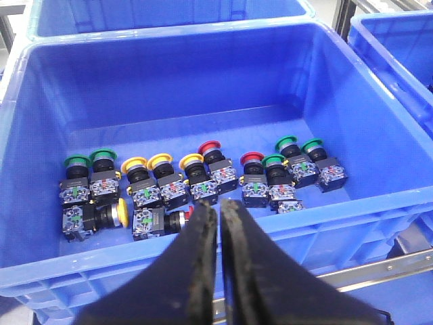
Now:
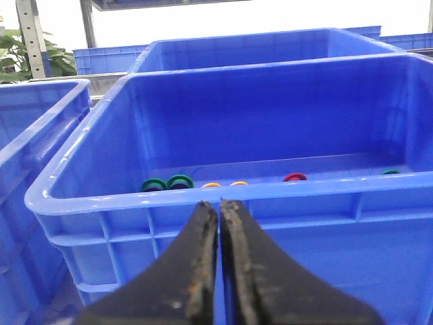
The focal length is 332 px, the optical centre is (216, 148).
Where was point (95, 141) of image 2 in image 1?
[10, 164]
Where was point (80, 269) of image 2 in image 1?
[27, 299]
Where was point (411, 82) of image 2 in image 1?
[315, 50]
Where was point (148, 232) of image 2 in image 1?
[82, 277]
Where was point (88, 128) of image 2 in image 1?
[0, 154]
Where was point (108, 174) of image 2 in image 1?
[29, 182]
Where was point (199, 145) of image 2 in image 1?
[118, 108]
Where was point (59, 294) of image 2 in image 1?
hidden
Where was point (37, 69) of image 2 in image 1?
out of view
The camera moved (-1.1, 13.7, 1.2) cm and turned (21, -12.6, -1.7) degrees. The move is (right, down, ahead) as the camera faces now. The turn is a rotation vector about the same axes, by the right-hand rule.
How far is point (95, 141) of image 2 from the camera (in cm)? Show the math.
In image 1: (10, 164)
Lens distortion: small
Corrected for the turn = (10, 164) rotated by (-21, 12.6, 1.7) degrees = (87, 280)
Shift in y = 280 - 141 = 139 px
Pixels from centre = 280 - 148 = 132 px
Depth = (focal length * move down - pixels from centre * move ahead) / shift = (332 * 13.7 - 132 * 1.2) / 139 = (4548.4 - 158.4) / 139 = 4390 / 139 = 31.6 cm
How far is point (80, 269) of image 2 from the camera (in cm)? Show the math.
In image 1: (27, 299)
Lens distortion: small
Corrected for the turn = (27, 299) rotated by (-21, 12.6, 1.7) degrees = (72, 448)
Shift in y = 448 - 269 = 179 px
Pixels from centre = 448 - 148 = 300 px
Depth = (focal length * move down - pixels from centre * move ahead) / shift = (332 * 13.7 - 300 * 1.2) / 179 = (4548.4 - 360) / 179 = 4188.4 / 179 = 23.4 cm
